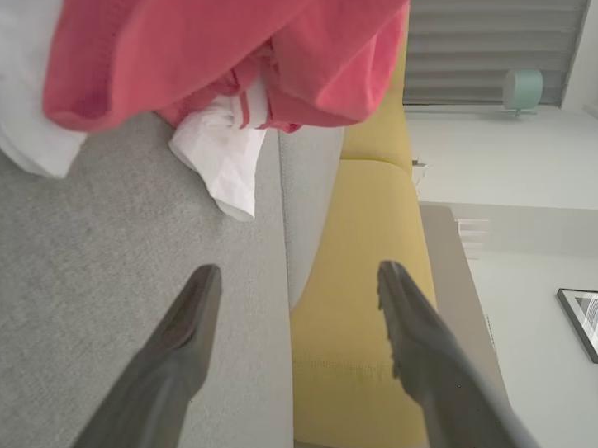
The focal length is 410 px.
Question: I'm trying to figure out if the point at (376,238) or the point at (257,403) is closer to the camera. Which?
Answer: The point at (257,403)

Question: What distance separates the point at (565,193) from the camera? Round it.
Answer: 2.10 metres

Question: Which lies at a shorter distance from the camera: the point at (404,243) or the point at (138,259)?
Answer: The point at (138,259)

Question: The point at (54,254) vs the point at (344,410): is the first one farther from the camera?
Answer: No

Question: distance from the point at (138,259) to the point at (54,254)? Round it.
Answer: 0.04 metres

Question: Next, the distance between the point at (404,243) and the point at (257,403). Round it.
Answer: 0.90 metres

